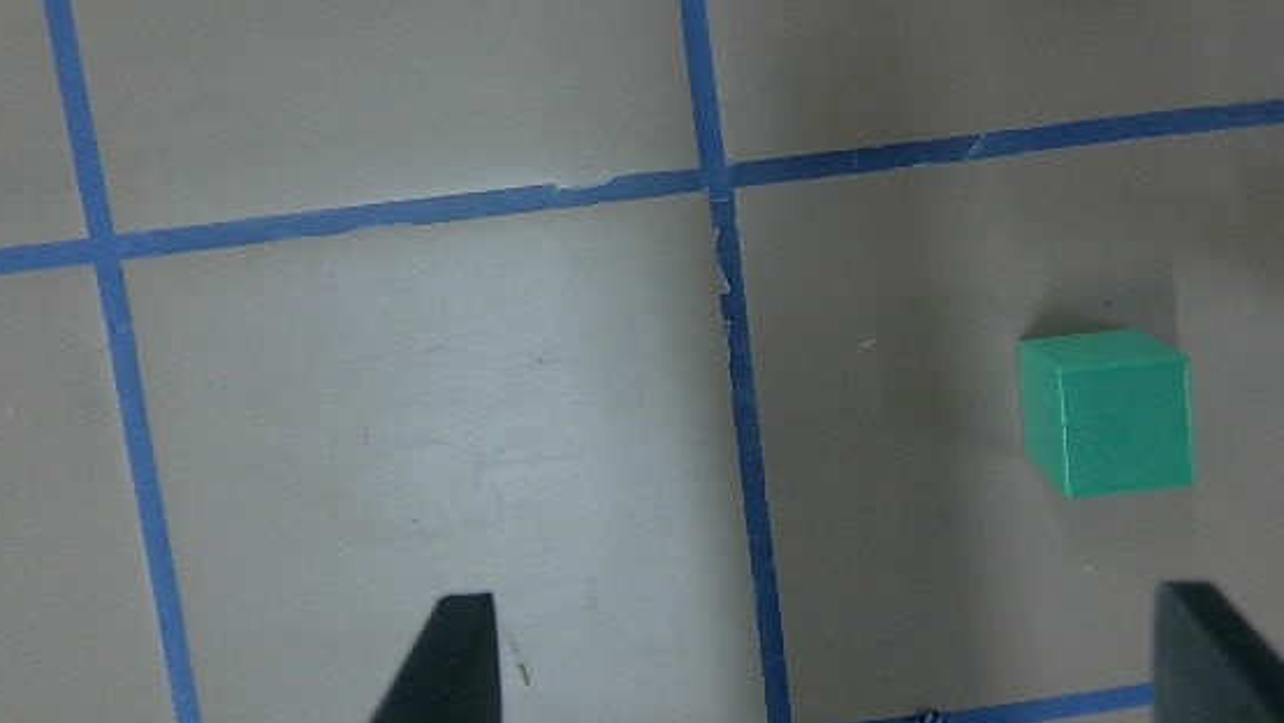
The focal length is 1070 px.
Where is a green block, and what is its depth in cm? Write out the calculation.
Location: (1111, 413)
Edge pixels: (1024, 418), (1190, 407)
Size in pixels = √((1190 − 1024)² + (418 − 407)²) = 166 px
True size ≈ 6.4 cm
Depth = focal length × true size / size in pixels = 1070 × 6.4 / 166 = 41.3 cm
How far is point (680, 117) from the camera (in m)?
0.426
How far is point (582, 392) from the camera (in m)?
0.437
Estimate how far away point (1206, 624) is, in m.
0.131
